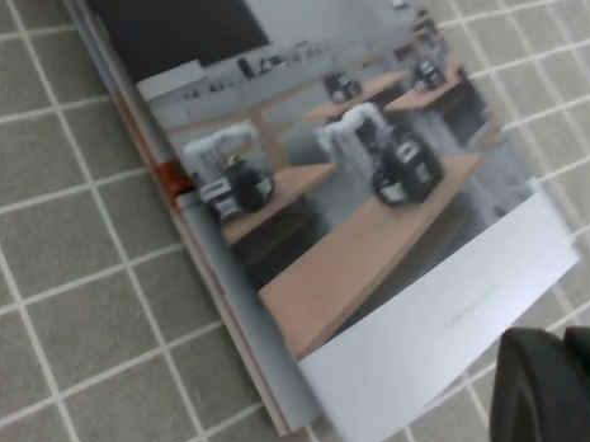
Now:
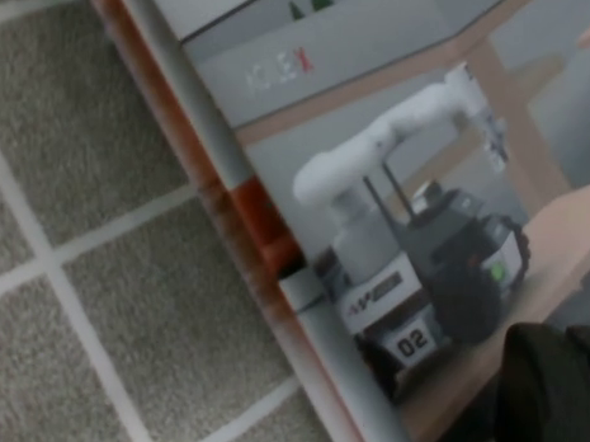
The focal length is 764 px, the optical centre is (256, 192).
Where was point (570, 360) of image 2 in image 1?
on the gripper
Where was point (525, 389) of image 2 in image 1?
on the gripper
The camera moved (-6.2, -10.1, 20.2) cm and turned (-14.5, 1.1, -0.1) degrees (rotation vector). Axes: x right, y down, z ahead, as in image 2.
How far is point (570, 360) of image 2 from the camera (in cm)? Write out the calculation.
Match in image 1: it moves with the camera, so can't triangulate
Depth ≈ 9.8 cm
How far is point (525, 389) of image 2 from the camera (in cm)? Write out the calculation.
Match in image 1: it moves with the camera, so can't triangulate
Depth ≈ 9.8 cm
